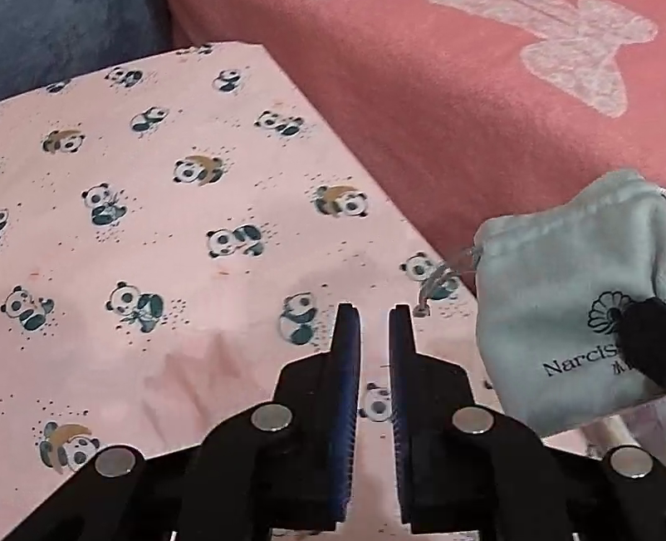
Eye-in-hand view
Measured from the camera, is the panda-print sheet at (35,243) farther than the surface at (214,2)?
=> no
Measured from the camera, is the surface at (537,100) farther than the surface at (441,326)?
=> yes
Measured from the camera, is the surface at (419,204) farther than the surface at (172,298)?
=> yes
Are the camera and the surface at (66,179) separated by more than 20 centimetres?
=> yes
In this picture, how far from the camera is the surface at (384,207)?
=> Around 33.9 centimetres.
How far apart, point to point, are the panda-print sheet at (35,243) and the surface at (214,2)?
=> About 36.0 centimetres.
